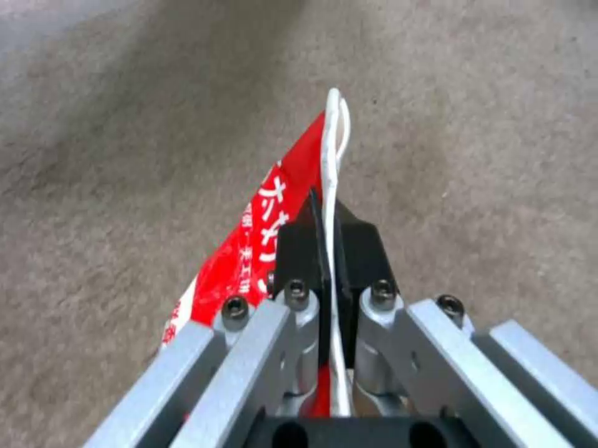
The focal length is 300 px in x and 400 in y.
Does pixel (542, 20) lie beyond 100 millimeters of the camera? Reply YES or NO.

YES.

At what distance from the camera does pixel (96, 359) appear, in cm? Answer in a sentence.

Along the camera's viewing axis, pixel (96, 359) is 13.9 centimeters out.

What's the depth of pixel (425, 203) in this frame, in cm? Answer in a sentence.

Seen from the camera, pixel (425, 203) lies at a depth of 18.2 centimeters.

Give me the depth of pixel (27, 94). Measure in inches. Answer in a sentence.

The estimated depth of pixel (27, 94) from the camera is 9.5 inches.

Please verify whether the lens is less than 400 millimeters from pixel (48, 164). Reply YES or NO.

YES.

